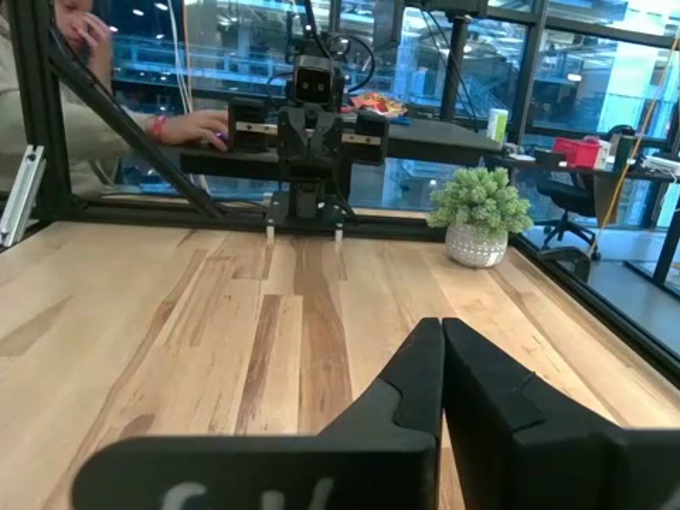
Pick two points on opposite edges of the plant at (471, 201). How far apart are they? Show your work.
Real size: about 13.8 cm
Endpoints: (432, 199), (528, 205)
Apparent size = sqrt((528 - 432)^2 + (205 - 199)^2) = 96 px
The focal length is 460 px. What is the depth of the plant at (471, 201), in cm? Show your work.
Distance = focal length * real size / apparent size = 460 * 13.8 / 96 = 66.1 cm
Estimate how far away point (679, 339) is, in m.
2.363
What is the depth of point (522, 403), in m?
0.065
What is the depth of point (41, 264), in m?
0.526
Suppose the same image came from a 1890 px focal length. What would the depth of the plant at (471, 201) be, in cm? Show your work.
Distance = focal length * real size / apparent size = 1890 * 13.8 / 96 = 271.7 cm
